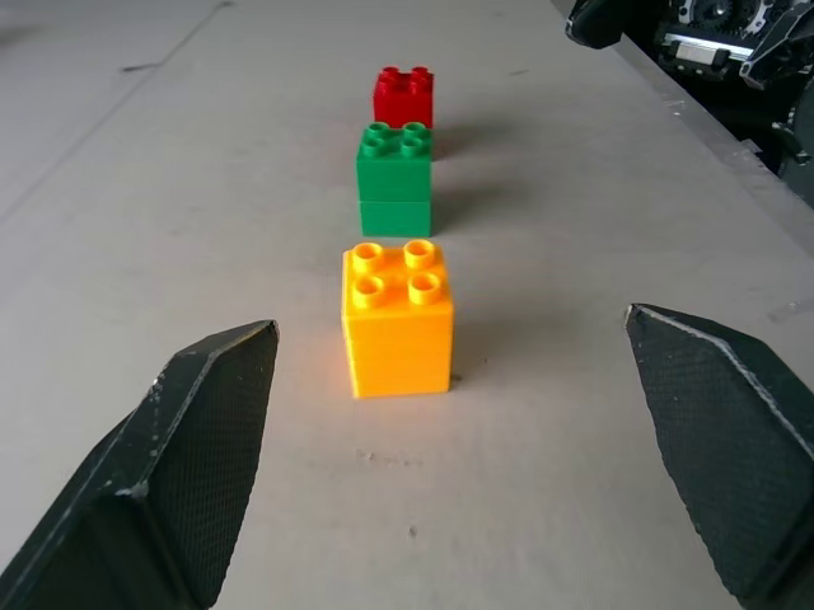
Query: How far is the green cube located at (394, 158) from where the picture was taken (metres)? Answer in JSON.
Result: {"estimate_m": 0.202}
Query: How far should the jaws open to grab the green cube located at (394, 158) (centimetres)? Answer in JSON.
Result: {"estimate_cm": 3.0}
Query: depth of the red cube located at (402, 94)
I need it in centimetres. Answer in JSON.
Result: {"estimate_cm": 24.7}
